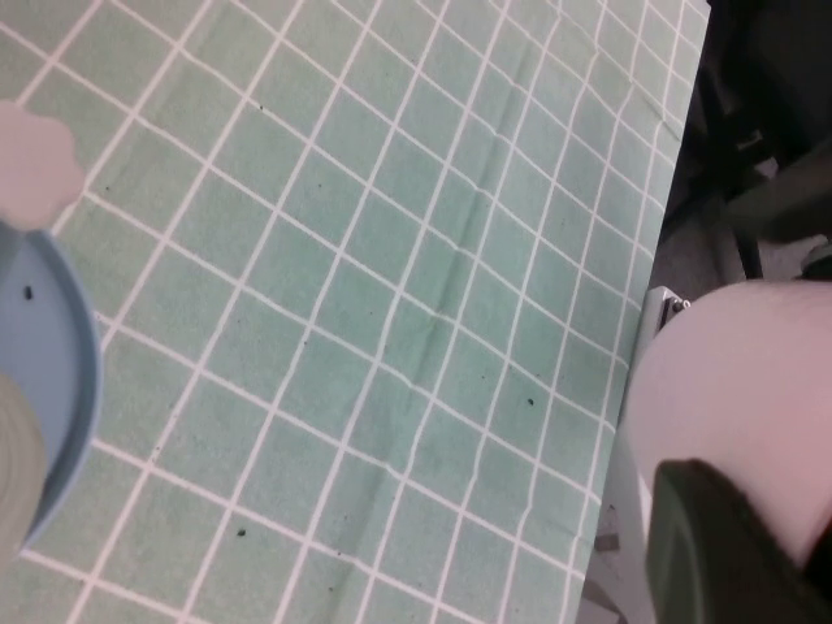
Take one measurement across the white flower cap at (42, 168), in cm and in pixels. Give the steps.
Actual size ≈ 2.8 cm
Opposite edges: (42, 117), (42, 228)
Size in the image = 228 - 117 = 111 px
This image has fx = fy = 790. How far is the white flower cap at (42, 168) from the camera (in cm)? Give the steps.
Depth = focal length · actual size / size in the image = 790 · 2.8 / 111 = 19.9 cm
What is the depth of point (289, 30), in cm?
43.1
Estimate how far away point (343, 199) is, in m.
0.420
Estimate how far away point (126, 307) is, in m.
0.339
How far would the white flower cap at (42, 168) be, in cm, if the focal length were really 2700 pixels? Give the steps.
Depth = focal length · actual size / size in the image = 2700 · 2.8 / 111 = 68.1 cm
